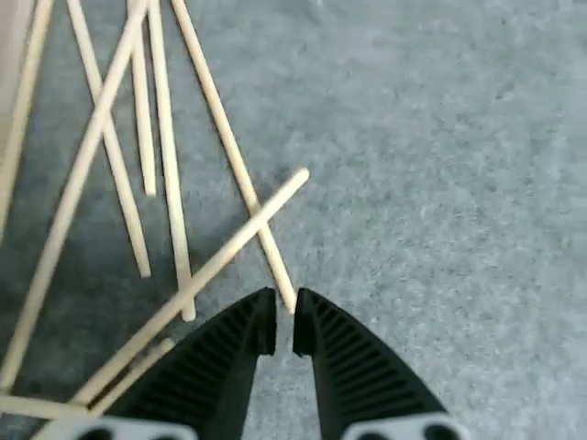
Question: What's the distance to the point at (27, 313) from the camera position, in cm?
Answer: 16.4 cm

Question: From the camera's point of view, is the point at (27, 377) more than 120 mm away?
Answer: Yes

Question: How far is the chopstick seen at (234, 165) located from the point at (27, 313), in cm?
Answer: 10.1 cm

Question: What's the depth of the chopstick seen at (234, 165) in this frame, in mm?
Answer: 183 mm

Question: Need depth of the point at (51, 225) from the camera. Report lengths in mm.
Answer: 172 mm

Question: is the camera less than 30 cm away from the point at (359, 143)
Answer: Yes

